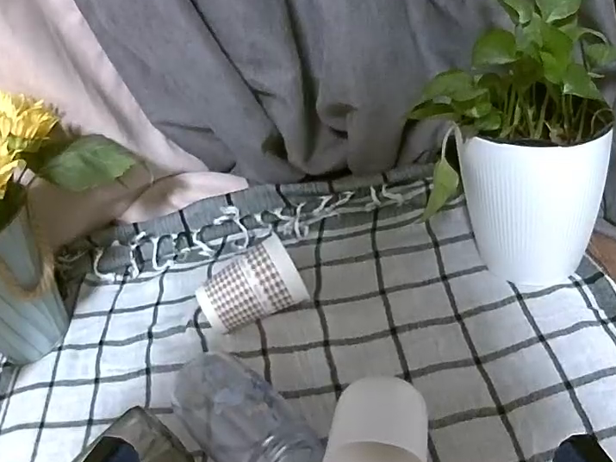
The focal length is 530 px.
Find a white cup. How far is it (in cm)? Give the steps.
Pixel: (378, 438)
Edge pixels: (329, 435), (426, 438)
Size in pixels = √((426 - 329)² + (438 - 435)²) = 97 px
True size ≈ 6.2 cm
Depth = focal length · true size / size in pixels = 530 · 6.2 / 97 = 33.9 cm
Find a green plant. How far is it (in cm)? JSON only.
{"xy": [532, 88], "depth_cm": 40.5}
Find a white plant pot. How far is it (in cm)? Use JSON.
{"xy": [532, 196], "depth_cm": 40.6}
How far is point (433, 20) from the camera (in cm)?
52.2
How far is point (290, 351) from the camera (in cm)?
47.5
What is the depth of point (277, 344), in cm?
48.5
